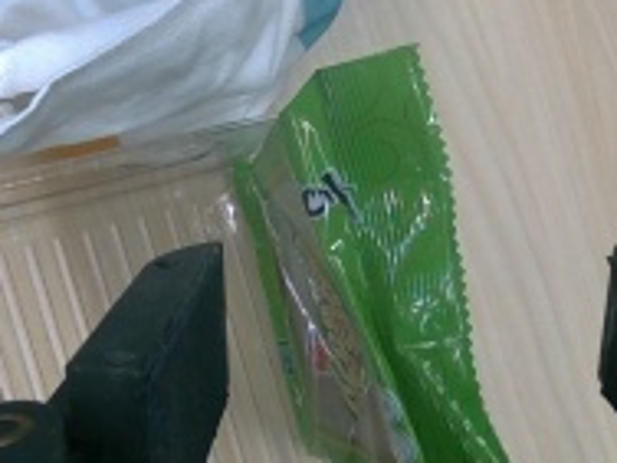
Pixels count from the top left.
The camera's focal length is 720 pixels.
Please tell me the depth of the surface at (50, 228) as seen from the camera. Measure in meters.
approx. 0.270 metres

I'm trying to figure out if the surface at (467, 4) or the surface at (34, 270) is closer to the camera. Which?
the surface at (34, 270)

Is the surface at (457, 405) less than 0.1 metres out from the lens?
no

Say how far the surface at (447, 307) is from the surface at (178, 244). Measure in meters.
approx. 0.155 metres

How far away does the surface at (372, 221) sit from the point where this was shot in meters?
approx. 0.149 metres

